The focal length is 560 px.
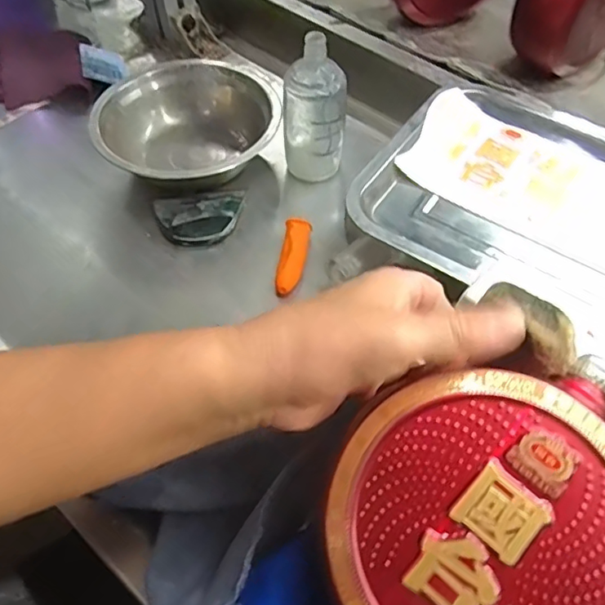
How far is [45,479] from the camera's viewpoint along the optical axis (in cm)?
23.1

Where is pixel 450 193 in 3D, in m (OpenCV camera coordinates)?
(0.116, -0.085, 0.440)

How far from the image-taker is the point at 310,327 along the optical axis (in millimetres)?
230

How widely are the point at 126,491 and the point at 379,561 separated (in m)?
0.15

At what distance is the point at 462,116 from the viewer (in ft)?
1.56

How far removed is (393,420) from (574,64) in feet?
1.52

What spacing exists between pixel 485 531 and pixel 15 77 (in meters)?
0.61

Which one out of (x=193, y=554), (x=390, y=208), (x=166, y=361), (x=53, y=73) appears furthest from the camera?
(x=53, y=73)

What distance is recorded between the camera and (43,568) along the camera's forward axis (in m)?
0.45

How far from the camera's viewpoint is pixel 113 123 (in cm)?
51.5

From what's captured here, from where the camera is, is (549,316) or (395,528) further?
(549,316)

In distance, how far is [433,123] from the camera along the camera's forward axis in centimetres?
46.6

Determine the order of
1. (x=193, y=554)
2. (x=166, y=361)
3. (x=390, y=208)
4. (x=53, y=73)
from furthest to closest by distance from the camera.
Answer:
(x=53, y=73) → (x=390, y=208) → (x=193, y=554) → (x=166, y=361)

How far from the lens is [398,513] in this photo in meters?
0.23

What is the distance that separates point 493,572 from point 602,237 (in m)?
0.29

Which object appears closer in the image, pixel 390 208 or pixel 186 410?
pixel 186 410

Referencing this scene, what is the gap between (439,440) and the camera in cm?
23.7

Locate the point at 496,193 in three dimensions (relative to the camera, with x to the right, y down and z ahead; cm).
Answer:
(15.2, -8.5, 44.1)

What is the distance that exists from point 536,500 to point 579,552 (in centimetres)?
2.4

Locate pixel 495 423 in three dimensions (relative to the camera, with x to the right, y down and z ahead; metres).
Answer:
(0.081, 0.051, 0.235)

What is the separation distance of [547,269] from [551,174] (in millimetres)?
100

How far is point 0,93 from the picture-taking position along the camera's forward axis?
584mm

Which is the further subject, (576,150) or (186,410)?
(576,150)
